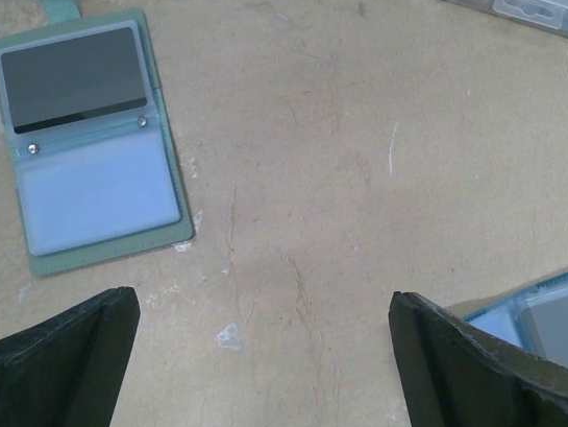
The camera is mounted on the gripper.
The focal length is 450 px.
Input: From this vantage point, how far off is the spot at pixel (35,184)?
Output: 282 millimetres
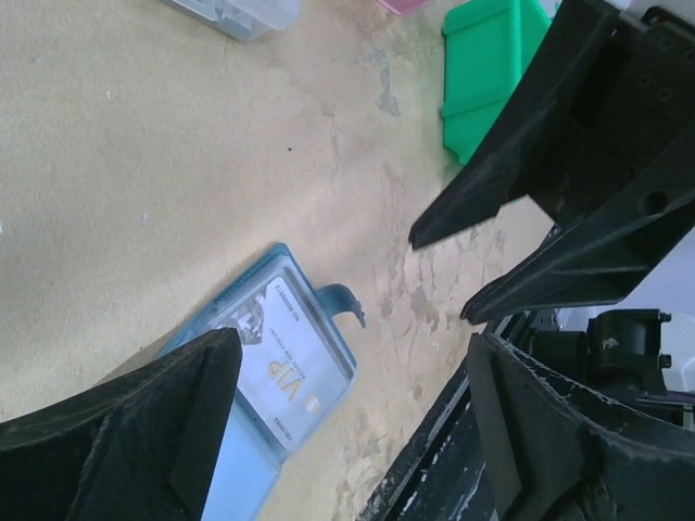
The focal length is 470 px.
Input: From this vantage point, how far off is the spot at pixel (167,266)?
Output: 237 millimetres
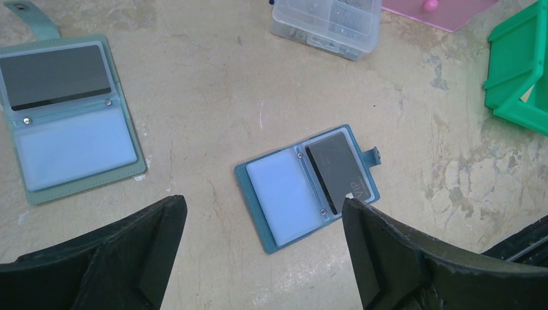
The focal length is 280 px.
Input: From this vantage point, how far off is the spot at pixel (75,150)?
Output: 270 millimetres
